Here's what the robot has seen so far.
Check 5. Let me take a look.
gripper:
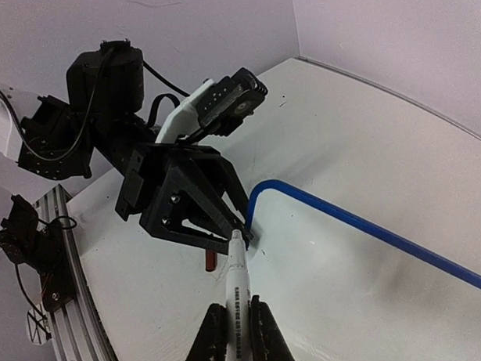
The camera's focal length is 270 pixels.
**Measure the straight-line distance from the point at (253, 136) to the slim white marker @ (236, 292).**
About 44.2 cm

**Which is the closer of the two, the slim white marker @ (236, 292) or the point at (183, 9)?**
The slim white marker @ (236, 292)

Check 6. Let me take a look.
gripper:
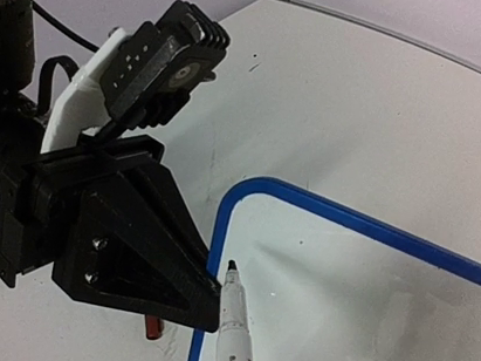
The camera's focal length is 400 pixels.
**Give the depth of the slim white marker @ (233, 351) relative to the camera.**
About 9.8 cm

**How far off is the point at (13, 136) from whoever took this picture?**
About 18.1 cm

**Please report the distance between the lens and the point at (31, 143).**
About 17.7 cm

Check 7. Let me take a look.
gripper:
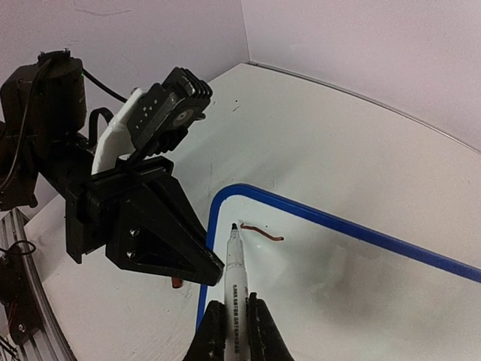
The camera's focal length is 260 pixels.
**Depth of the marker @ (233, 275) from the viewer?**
About 10.5 cm

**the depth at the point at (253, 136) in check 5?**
About 51.9 cm

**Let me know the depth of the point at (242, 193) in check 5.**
About 22.9 cm

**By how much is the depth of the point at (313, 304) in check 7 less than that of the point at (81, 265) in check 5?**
26.5 cm

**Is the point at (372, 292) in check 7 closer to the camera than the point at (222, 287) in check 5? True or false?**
True

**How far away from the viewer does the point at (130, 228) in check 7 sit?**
About 16.2 cm

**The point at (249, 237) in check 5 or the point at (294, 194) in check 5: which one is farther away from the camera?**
The point at (249, 237) in check 5

